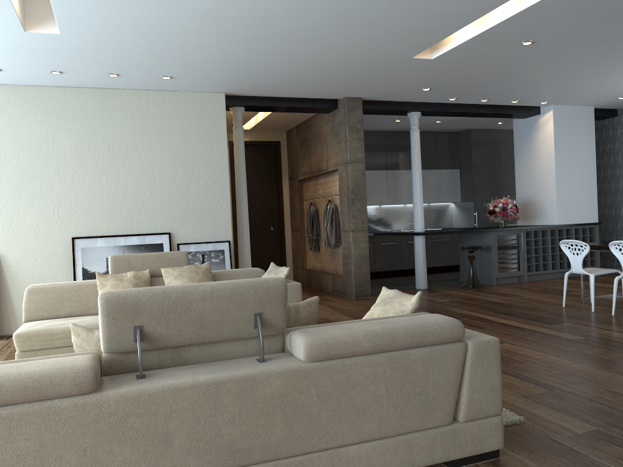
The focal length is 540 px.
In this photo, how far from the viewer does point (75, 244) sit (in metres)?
6.66

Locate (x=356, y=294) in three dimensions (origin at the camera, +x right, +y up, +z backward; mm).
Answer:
(662, -896, -7985)

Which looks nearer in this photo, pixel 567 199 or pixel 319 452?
pixel 319 452

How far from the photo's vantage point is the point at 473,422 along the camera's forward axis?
2537 mm

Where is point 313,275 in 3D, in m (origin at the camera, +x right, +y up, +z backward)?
(0.03, -0.74, -9.64)

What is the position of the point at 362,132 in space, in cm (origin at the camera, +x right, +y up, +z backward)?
(75, 150, -801)

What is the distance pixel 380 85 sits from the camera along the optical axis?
7.33 meters

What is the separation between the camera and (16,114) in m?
6.46

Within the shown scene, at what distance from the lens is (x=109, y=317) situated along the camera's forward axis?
215 cm

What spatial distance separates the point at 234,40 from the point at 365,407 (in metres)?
4.07

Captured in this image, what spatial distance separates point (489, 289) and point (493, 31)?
430 centimetres

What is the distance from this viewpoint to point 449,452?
249cm

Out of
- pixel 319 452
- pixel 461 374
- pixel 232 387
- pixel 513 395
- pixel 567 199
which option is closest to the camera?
pixel 232 387

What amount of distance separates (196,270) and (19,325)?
2612mm

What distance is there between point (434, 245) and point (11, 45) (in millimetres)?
8265

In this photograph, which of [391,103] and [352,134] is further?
[391,103]

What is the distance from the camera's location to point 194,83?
6.79 m

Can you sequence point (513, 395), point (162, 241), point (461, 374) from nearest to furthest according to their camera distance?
point (461, 374) → point (513, 395) → point (162, 241)

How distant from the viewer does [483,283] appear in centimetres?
912

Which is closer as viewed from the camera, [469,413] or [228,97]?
[469,413]

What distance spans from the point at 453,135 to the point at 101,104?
24.8ft

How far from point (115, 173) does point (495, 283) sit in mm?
6108

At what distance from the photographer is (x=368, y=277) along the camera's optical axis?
805cm
